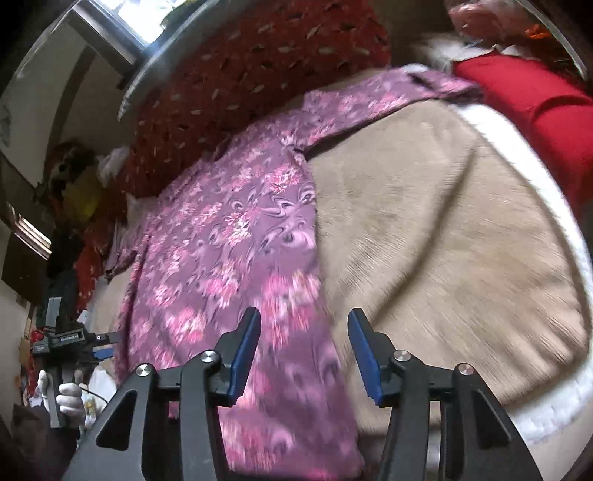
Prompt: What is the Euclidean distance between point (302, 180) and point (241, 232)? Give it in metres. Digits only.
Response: 0.088

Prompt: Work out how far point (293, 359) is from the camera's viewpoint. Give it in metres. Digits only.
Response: 0.142

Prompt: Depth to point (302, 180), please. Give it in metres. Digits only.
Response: 0.241

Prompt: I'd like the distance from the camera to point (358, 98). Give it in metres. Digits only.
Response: 0.277

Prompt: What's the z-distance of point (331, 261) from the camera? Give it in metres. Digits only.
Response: 0.178

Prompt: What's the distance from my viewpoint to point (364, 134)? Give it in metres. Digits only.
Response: 0.232

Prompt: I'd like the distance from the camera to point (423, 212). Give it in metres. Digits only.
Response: 0.152

